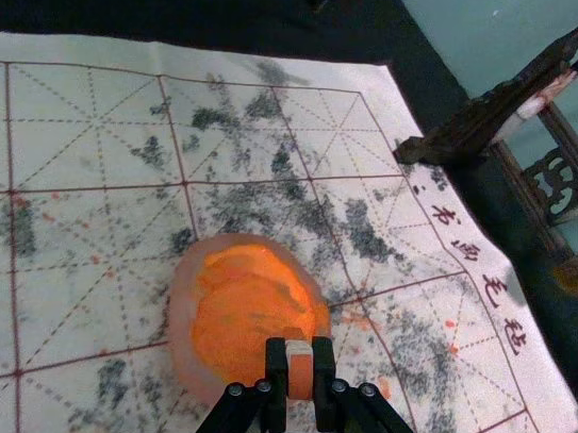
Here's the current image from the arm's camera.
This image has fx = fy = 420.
Not the pixel distance, the real one: how far is the point at x=511, y=267 from the orange-ended block near x=301, y=377? Reply in plain English. Answer: roughly 260 millimeters
In the actual world, the point at x=527, y=316 is how far from the point at x=136, y=110? Reply in plain English. Answer: Around 331 millimeters.
In this image, which is closer: the orange-ended block near x=301, y=377 or the point at x=511, y=267? Reply in plain English. Answer: Going with the orange-ended block near x=301, y=377.
How far away does the point at x=52, y=349 sit from the point where this was shot? Reply in plain English. Answer: About 197 millimeters.
